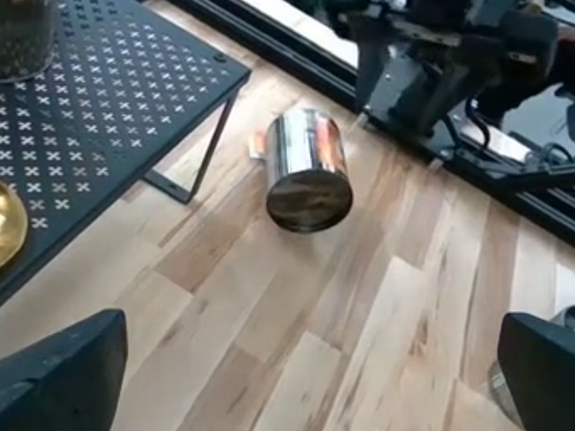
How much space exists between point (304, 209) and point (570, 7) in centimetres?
174.2

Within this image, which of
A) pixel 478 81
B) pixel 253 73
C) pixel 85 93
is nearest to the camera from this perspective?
pixel 85 93

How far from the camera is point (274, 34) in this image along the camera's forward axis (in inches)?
30.09

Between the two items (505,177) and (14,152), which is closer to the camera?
(14,152)

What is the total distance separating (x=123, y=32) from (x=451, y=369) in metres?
0.377

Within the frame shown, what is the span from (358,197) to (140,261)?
26.5cm

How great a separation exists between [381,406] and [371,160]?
326mm

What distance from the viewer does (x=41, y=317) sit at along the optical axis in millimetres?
358

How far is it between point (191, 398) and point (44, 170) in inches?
7.21

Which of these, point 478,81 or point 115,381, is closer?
point 115,381

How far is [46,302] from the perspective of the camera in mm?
368

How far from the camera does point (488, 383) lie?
0.482 meters

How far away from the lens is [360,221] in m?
0.571

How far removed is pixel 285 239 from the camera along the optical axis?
1.661 ft

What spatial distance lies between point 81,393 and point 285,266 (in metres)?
0.400

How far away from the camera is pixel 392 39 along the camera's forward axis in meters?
0.458

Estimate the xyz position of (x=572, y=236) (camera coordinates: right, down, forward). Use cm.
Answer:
(37.0, 2.8, 72.1)

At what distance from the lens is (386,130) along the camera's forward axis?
72.0cm

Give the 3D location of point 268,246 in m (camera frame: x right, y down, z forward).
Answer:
(-0.017, 0.029, 0.490)

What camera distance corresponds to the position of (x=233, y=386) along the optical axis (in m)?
0.380

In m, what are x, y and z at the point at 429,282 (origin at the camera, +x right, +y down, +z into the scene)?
(0.141, 0.067, 0.548)

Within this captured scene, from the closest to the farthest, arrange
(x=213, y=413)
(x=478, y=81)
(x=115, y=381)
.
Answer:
1. (x=115, y=381)
2. (x=213, y=413)
3. (x=478, y=81)

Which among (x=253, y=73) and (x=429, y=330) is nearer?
(x=429, y=330)
